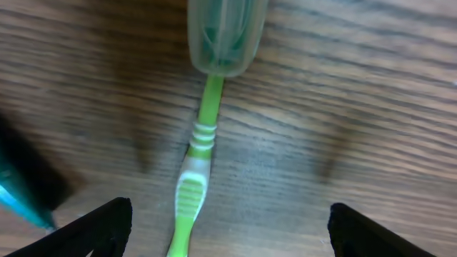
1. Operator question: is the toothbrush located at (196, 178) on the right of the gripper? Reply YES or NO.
NO
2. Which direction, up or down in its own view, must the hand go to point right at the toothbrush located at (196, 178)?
up
